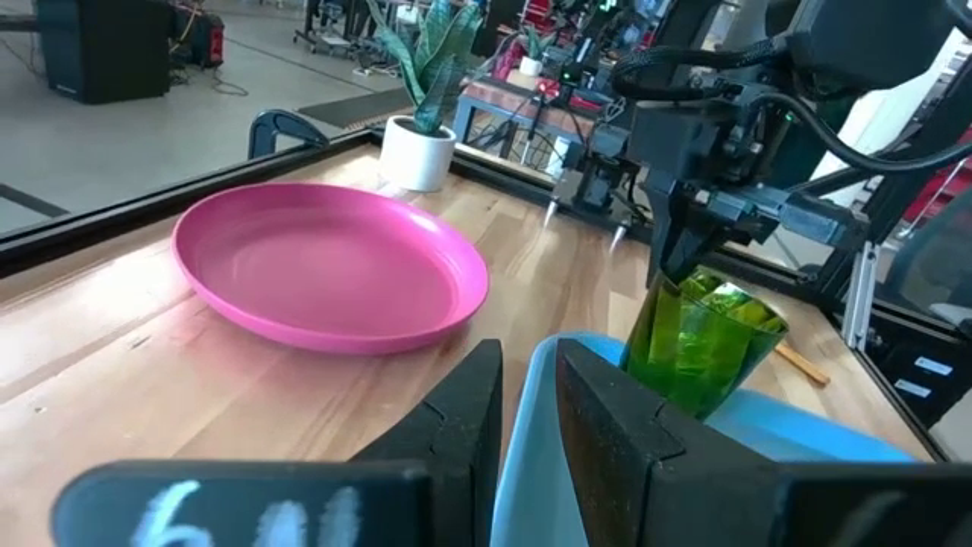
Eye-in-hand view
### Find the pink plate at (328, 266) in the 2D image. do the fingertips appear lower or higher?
Lower

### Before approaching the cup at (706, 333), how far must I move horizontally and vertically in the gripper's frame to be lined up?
12.6cm right / 8.3cm down

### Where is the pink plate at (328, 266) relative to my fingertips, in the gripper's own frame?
15.3cm left / 8.3cm down / 31.4cm forward

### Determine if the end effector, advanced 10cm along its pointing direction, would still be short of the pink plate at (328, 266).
Yes

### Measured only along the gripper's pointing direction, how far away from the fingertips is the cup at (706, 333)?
18.1cm

